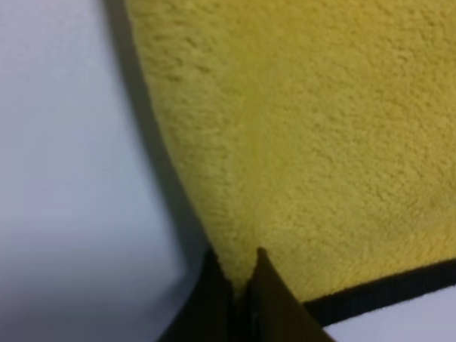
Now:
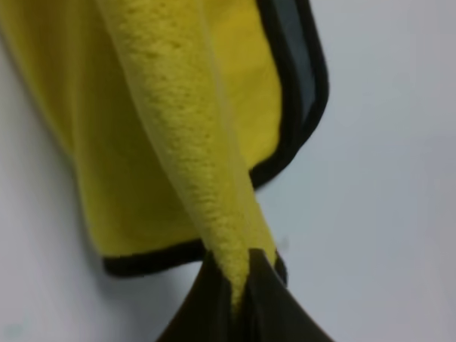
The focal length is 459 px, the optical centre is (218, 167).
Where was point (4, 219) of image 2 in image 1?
[141, 216]
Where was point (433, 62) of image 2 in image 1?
out of view
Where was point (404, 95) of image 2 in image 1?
out of view
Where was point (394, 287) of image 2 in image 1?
out of view
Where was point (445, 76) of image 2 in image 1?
out of view
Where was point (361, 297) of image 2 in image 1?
out of view
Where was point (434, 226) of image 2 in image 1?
out of view
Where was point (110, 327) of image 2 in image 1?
out of view
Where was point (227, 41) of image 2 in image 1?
out of view
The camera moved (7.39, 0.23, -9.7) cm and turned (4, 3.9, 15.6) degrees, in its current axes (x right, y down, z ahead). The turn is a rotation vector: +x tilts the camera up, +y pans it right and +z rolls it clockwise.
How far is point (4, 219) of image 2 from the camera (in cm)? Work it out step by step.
Match in image 1: (141, 216)
Lens distortion: small
With the camera's turn undone = (141, 216) rotated by (-4, -3.9, -15.6) degrees = (129, 273)
Shift in x = 129 - 4 = 125 px
Pixels from centre = 129 - 218 = -89 px
Depth = (focal length · move right - pixels from centre · move ahead) / shift = (459 · 7.39 - (-89) · (-9.7)) / 125 = (3392.01 - 863.3) / 125 = 2528.71 / 125 = 20.2 cm
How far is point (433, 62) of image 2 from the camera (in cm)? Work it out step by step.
Match in image 1: out of view, so can't triangulate
Depth by eye ≈ 31.7 cm
